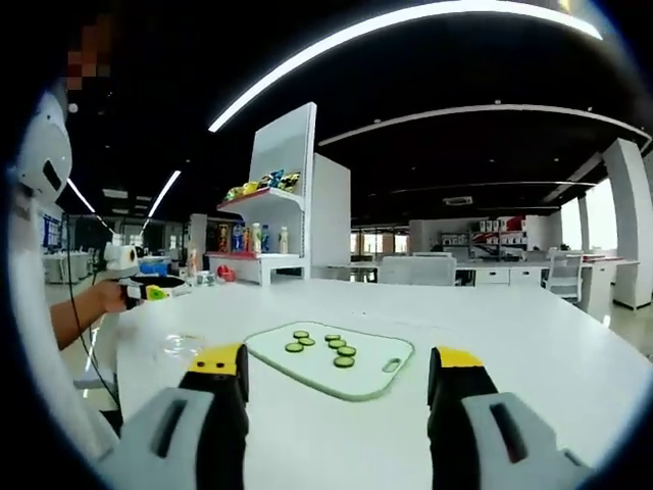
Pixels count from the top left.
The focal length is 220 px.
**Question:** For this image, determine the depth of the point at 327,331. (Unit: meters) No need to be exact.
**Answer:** Estimated at 0.44 meters.

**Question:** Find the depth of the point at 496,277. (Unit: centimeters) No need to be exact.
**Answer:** I'd say 185 centimeters.

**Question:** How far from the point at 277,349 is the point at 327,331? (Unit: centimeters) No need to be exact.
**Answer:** They're about 13 centimeters apart.

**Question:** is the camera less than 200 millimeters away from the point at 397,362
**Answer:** No.

